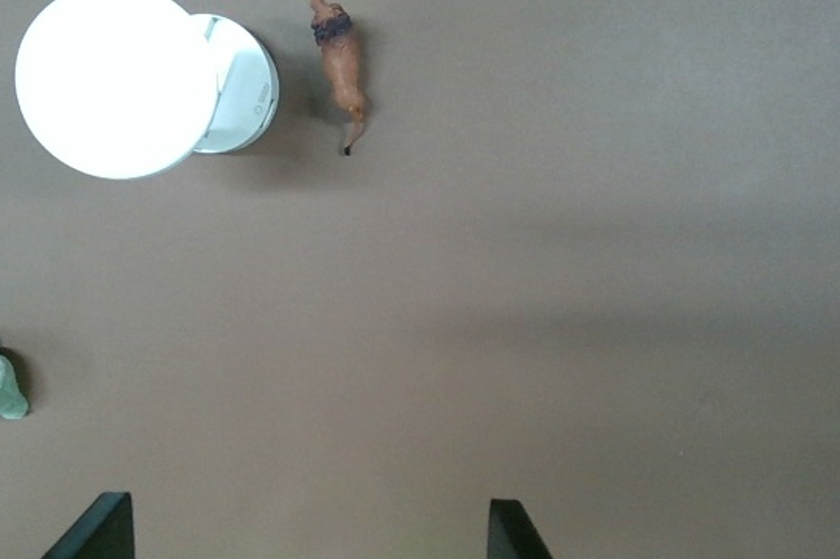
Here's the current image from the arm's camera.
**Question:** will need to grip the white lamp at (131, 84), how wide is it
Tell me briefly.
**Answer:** Measured across, the white lamp at (131, 84) comes to 0.109 m.

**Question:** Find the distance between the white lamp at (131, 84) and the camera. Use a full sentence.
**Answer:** The photo places the white lamp at (131, 84) at a depth of 0.352 m.

